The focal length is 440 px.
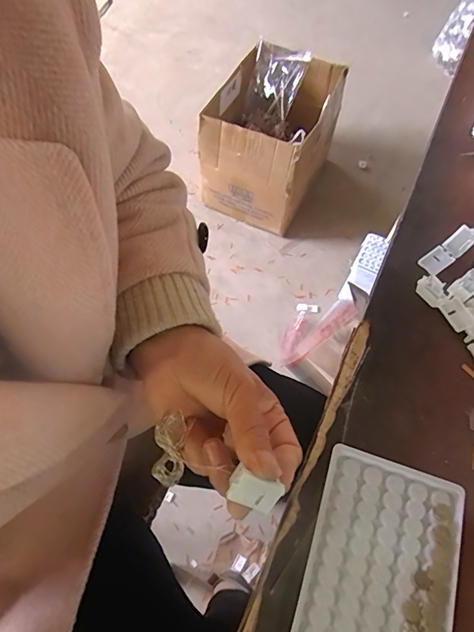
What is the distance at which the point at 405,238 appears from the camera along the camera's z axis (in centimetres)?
42.3

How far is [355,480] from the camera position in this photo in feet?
1.024

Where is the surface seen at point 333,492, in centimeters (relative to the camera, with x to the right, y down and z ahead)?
(6.7, 12.3, 30.8)

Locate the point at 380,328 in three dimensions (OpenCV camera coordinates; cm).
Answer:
(12.3, 1.0, 37.7)

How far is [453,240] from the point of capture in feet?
1.315

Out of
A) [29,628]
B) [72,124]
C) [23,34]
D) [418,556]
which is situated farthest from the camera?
[29,628]

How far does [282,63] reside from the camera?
1.182 meters

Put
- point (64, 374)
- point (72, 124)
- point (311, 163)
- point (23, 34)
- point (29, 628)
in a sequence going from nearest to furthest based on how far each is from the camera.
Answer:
point (23, 34), point (72, 124), point (64, 374), point (29, 628), point (311, 163)

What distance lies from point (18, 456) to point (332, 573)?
0.676 feet

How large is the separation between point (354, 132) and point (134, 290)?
149.7 centimetres

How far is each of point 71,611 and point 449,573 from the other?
0.904 ft

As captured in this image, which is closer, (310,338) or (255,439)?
(255,439)

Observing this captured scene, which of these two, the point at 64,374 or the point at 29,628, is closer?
the point at 64,374

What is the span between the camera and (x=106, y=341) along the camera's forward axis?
282 millimetres

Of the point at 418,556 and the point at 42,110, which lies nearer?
the point at 42,110

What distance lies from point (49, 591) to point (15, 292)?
0.889 ft

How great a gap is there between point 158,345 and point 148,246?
82mm

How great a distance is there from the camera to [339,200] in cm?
147.6

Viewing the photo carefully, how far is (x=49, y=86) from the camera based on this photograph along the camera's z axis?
0.742ft

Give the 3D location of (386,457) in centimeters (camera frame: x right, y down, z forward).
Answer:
(10.7, 10.2, 31.7)

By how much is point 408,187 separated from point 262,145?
55.1cm

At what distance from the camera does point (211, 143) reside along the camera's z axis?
112.4 cm

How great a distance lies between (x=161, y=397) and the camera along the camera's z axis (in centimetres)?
28.1
